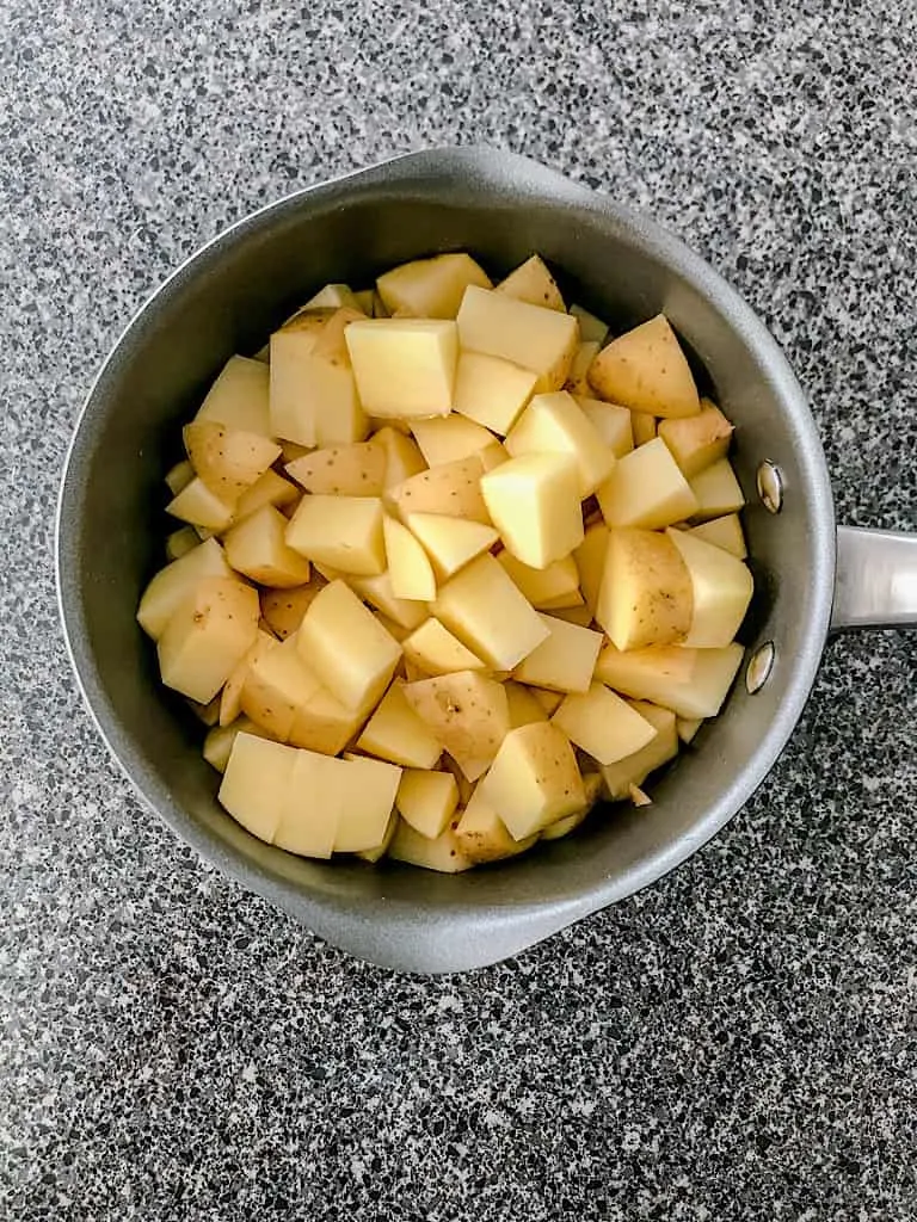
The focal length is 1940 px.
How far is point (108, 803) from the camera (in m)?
0.53
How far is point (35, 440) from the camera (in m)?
0.54
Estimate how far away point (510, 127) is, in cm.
54.1
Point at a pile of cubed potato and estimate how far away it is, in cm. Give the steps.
Position in the image: (451, 566)
Opposite edges: (246, 825), (657, 316)
Apparent size = sqrt((657 - 246)^2 + (825 - 316)^2) = 654 px
True size: about 16.2 cm
Distance from the camera = focal length * true size / apparent size = 1940 * 16.2 / 654 = 48.1 cm
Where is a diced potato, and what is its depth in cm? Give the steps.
Position in the image: (348, 647)
Opposite edges: (320, 592), (375, 703)
Apparent size = sqrt((375 - 320)^2 + (703 - 592)^2) = 124 px
True size: about 3.0 cm
Distance from the camera = focal length * true size / apparent size = 1940 * 3.0 / 124 = 46.9 cm
